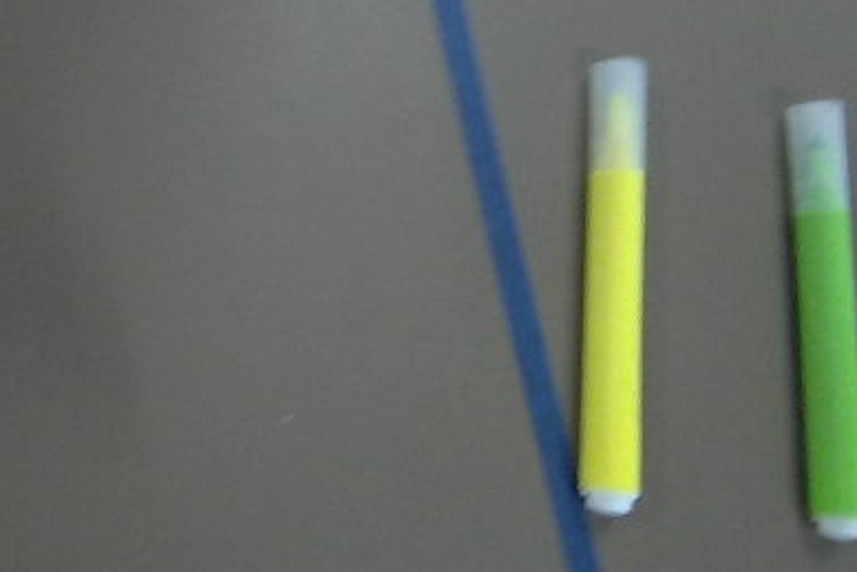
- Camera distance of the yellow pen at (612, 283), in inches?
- 11.7 in, roughly.
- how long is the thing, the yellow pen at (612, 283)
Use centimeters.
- Around 13.6 cm long.
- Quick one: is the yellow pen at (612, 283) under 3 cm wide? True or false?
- True
